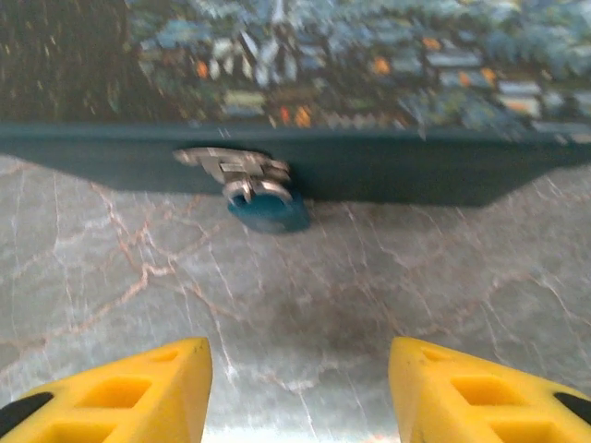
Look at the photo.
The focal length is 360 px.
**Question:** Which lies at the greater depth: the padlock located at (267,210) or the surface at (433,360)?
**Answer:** padlock located at (267,210)

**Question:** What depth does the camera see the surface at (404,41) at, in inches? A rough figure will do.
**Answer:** 3

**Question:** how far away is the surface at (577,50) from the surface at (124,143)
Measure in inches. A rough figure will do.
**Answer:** 4

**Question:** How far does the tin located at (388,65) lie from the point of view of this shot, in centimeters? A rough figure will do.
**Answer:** 7

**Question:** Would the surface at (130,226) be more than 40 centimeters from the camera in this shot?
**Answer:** No.

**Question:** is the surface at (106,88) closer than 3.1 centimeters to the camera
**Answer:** No.

